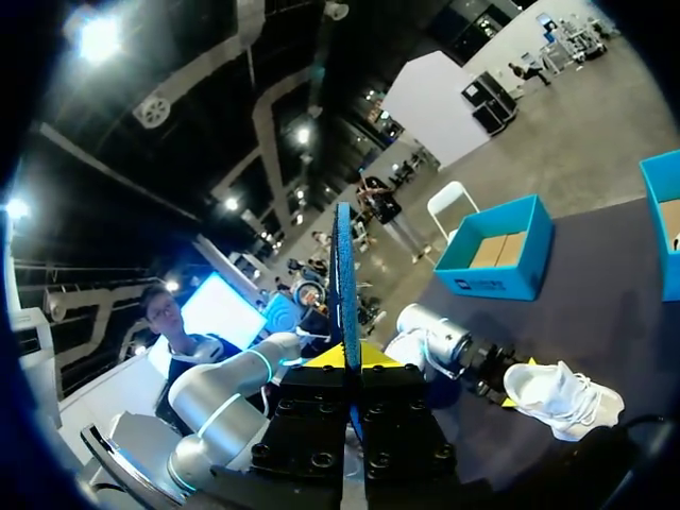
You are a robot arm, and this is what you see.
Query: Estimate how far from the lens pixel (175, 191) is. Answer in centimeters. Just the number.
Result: 405
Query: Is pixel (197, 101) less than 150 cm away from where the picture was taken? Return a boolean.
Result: false
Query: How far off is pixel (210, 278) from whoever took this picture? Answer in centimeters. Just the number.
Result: 161
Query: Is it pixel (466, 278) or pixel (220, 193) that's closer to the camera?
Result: pixel (466, 278)
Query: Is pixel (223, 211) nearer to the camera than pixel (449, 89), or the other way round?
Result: pixel (449, 89)
